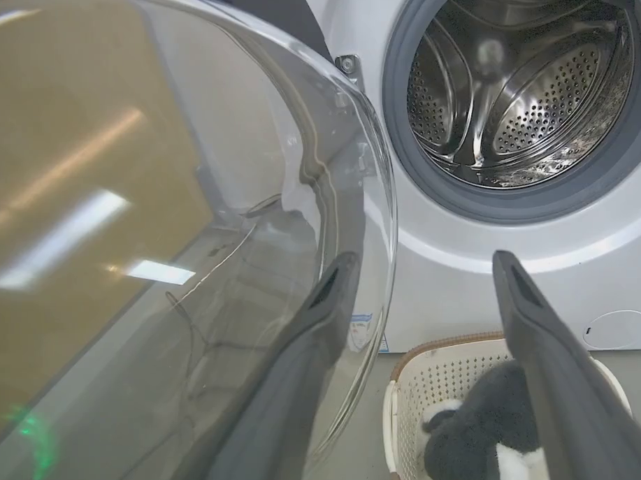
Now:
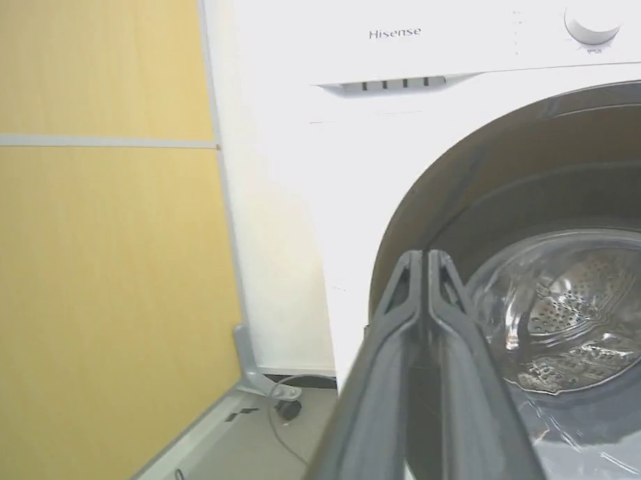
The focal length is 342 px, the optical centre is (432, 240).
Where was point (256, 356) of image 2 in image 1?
[224, 196]
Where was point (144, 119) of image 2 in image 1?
out of view
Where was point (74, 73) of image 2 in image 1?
out of view
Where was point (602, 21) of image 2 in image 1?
out of view
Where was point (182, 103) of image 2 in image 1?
out of view
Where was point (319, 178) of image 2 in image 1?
out of view
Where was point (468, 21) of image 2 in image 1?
out of view
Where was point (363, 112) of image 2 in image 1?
out of view
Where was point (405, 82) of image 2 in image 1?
out of view
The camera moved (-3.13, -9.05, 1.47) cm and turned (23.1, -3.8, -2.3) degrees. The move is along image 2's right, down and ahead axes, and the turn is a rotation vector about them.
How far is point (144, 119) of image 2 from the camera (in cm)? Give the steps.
In image 1: out of view, so can't triangulate
Estimated depth ~ 72.5 cm
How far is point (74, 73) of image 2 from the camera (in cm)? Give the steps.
In image 1: out of view, so can't triangulate
Estimated depth ~ 58.2 cm
